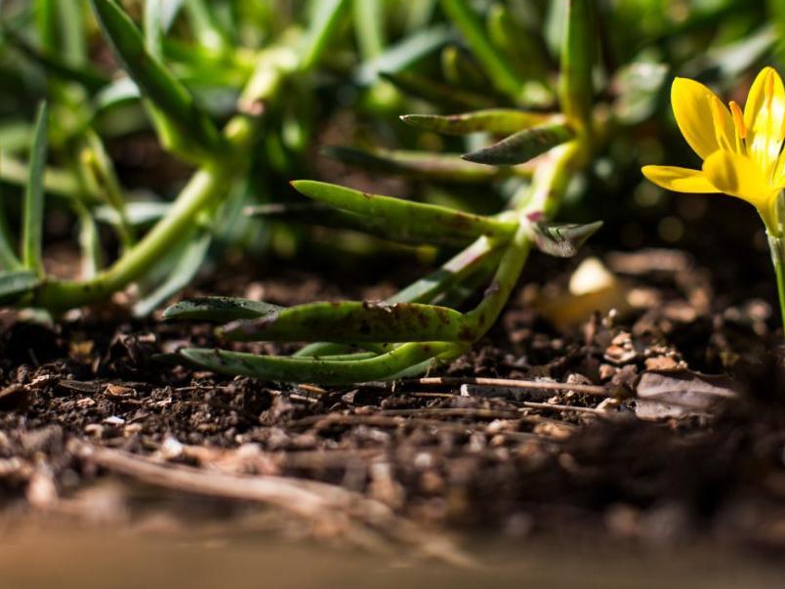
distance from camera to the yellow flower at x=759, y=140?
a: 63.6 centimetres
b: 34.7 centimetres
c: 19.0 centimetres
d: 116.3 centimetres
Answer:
b
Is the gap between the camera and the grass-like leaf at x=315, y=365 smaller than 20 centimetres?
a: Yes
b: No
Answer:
b
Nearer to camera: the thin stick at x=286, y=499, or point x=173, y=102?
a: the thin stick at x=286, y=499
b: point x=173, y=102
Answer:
a
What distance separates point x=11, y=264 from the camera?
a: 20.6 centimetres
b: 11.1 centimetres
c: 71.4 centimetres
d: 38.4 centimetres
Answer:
d
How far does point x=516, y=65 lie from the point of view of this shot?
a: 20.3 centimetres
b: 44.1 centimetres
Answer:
b
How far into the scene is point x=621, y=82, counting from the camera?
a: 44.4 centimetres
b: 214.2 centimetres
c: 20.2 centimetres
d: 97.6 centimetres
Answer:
a
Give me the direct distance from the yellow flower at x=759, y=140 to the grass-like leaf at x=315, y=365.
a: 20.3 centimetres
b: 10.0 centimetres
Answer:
b
